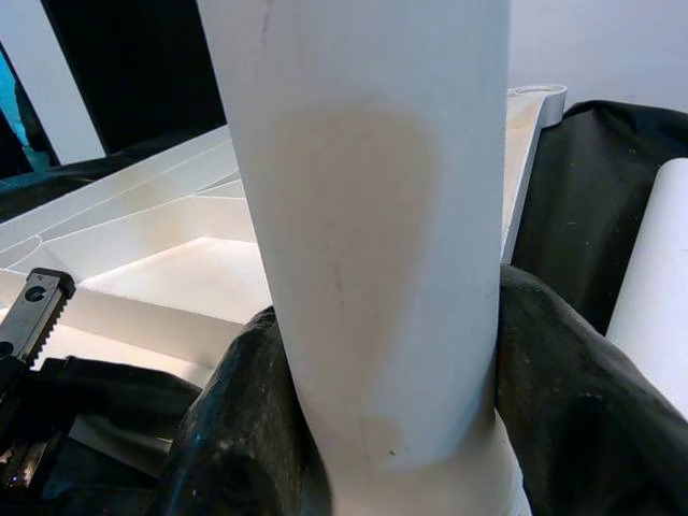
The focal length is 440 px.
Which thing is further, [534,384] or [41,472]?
[41,472]

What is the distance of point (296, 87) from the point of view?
0.175ft

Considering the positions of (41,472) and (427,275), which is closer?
(427,275)

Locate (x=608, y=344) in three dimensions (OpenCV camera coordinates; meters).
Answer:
(0.039, 0.013, 0.064)

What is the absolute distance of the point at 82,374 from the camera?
0.13 metres

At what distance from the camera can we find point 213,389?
2.47 inches

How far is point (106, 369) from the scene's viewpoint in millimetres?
138

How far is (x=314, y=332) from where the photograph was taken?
2.44 inches

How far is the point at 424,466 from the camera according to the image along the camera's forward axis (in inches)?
2.77

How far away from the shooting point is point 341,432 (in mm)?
68

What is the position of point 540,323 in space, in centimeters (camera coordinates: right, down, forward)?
(3.0, 1.1, 6.6)

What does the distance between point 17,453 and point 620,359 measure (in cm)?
16.0

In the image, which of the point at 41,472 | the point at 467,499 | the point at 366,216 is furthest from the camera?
the point at 41,472

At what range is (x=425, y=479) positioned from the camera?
0.07m

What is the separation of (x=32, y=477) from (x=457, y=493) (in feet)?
0.42

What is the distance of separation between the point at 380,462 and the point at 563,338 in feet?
0.11

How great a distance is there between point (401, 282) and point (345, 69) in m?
0.03

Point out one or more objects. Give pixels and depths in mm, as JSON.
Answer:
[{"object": "upright leg", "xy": [366, 235], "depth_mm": 55}]
